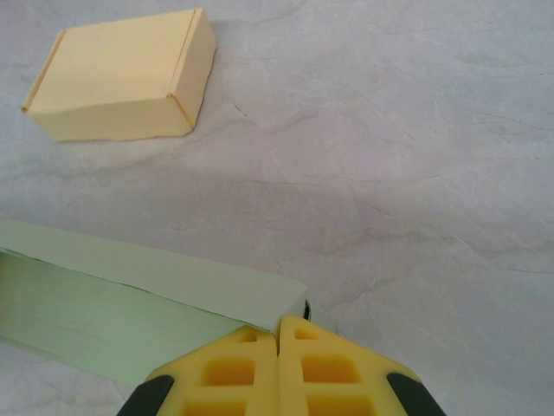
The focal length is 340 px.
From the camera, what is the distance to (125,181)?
11.37 inches

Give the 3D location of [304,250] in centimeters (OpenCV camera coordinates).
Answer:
(2.1, 2.7, 22.8)

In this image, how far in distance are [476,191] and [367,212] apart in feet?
0.229

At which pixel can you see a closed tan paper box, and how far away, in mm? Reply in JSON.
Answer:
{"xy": [118, 78], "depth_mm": 283}

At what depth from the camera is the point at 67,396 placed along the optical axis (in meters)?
0.223

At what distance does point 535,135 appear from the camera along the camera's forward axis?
22.4 centimetres

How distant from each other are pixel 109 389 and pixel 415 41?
34.7cm

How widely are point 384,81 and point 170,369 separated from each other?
0.879 feet

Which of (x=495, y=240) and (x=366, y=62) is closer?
(x=495, y=240)

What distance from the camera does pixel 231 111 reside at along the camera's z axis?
0.294m

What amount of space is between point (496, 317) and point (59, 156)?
370 millimetres

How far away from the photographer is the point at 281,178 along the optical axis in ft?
0.835

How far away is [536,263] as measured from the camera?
0.193 m

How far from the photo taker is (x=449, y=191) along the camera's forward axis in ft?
0.727

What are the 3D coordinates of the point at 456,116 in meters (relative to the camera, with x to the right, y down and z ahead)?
(0.132, -0.067, 0.243)

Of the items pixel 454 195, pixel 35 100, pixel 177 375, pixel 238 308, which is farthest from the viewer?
pixel 35 100

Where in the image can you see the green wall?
[147,278]

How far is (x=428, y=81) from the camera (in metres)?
0.261

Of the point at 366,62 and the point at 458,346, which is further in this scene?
the point at 366,62
